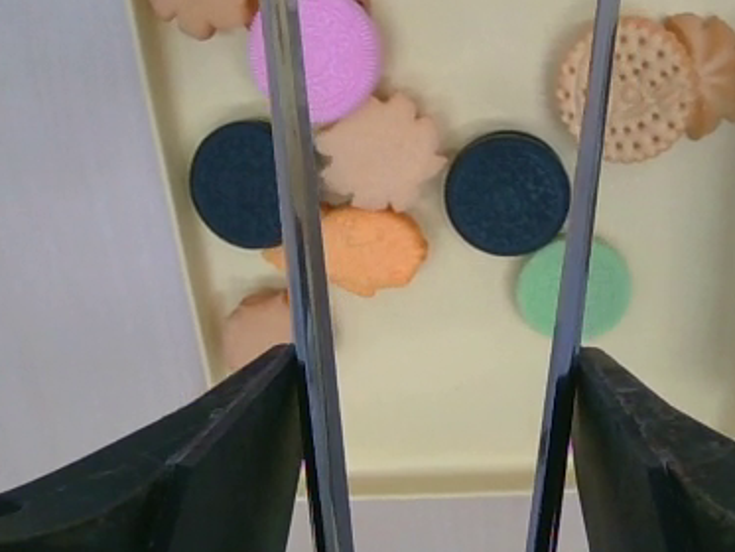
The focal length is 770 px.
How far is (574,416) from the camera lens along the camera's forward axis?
0.135m

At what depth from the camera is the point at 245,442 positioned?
0.370 feet

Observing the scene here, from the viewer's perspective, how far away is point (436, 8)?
0.860 feet

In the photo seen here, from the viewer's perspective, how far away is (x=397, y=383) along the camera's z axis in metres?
0.325

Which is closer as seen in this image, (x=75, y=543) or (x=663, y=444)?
(x=75, y=543)

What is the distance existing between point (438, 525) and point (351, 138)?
187 mm

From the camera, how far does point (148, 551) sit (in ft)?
0.267

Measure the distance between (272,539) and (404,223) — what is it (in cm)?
16.6

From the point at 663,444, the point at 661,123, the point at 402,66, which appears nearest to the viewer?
the point at 663,444

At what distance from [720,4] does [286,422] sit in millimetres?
209

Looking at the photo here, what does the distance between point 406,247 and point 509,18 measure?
0.087 metres

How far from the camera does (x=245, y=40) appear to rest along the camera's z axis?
0.275m

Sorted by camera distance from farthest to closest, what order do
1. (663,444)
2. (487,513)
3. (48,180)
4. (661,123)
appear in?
(487,513) → (48,180) → (661,123) → (663,444)

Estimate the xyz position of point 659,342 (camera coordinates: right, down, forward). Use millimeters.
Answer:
(118, 27, 301)

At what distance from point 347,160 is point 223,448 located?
183mm

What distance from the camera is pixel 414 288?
305mm

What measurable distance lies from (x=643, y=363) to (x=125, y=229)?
214 mm

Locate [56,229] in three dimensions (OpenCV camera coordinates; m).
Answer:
(-0.121, -0.018, 0.319)

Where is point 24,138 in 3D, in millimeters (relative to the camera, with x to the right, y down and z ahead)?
(-127, -51, 305)

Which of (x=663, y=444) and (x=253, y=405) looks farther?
(x=253, y=405)

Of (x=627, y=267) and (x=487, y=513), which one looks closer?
(x=627, y=267)

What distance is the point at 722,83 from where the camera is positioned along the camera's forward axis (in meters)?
0.248

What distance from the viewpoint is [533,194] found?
272 millimetres
